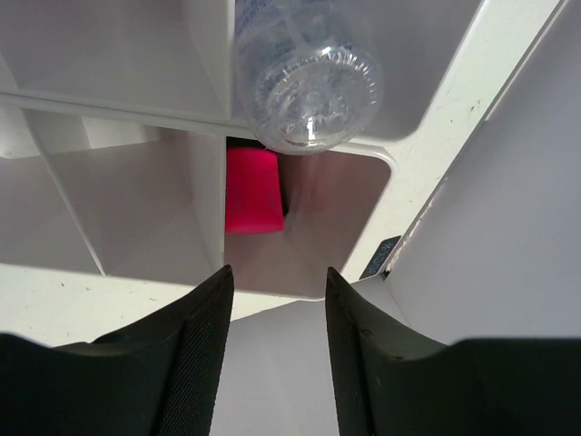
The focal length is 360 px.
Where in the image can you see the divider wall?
[209,182]

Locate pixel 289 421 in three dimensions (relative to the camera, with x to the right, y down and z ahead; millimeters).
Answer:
(-2, 271, 484)

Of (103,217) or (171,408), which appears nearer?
(171,408)

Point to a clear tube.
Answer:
(309, 73)

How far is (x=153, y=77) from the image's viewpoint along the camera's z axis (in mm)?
100

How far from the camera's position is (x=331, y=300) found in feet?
0.347

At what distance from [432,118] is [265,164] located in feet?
0.722

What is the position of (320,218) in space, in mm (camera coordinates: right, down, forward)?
(13, -2, 155)

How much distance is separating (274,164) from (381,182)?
6.8 cm

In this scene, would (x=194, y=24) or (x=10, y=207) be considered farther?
(x=10, y=207)

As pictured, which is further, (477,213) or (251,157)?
(477,213)

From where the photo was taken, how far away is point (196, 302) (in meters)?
0.095

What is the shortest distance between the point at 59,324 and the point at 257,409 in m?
0.276

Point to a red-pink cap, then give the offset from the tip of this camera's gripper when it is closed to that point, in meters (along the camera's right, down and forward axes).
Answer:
(254, 191), offset (-0.011, -0.032, 0.017)

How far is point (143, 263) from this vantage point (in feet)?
0.561

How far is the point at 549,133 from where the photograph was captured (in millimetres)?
327

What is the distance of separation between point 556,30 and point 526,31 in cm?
4.6

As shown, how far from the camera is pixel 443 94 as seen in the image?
300mm

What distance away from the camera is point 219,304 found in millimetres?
120

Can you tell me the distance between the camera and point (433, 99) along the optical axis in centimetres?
9.1
